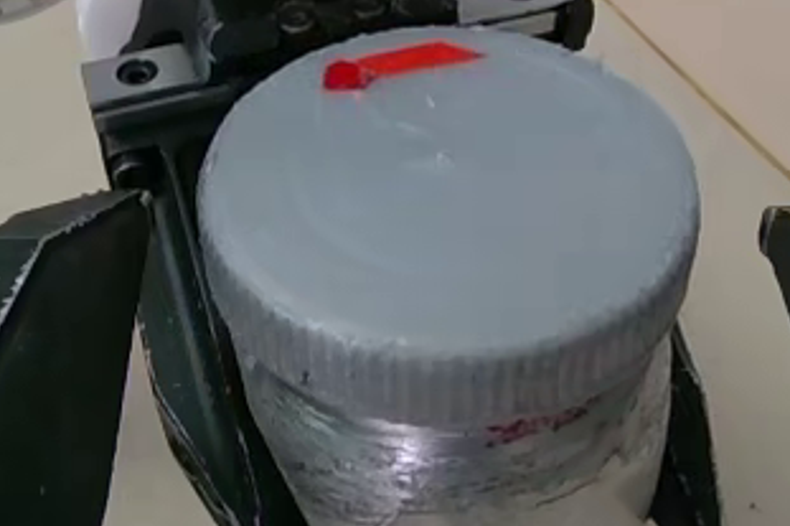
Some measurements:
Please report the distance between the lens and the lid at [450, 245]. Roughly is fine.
9 cm
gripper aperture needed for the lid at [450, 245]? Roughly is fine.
5 cm
